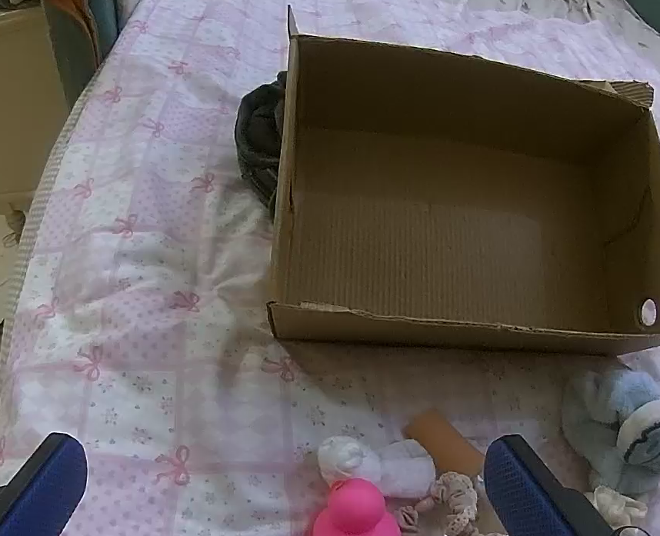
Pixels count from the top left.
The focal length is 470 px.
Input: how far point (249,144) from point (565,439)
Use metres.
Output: 0.344 metres or so.
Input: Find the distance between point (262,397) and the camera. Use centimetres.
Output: Estimated at 27.1 centimetres.
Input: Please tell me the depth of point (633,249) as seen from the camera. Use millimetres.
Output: Its depth is about 330 millimetres.
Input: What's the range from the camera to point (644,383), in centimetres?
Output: 23.7 centimetres.
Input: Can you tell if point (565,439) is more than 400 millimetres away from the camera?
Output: No
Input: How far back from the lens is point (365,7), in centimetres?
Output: 76.2 centimetres.
